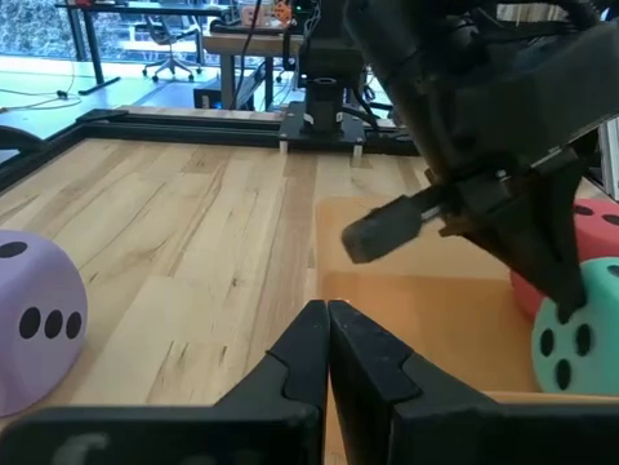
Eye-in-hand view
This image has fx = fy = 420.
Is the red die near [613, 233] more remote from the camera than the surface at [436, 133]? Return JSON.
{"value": true}

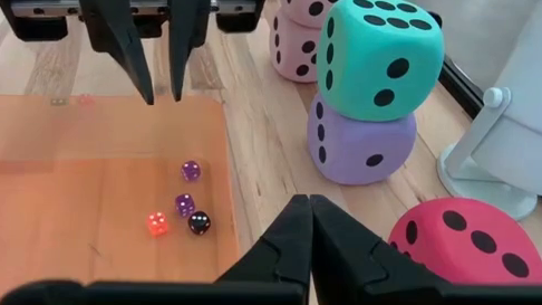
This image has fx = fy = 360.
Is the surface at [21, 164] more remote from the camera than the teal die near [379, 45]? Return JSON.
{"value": true}

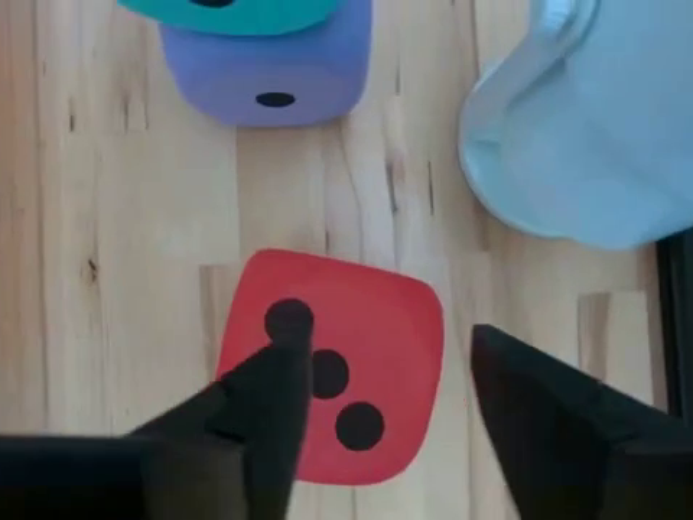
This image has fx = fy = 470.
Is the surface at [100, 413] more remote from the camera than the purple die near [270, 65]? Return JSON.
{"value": true}

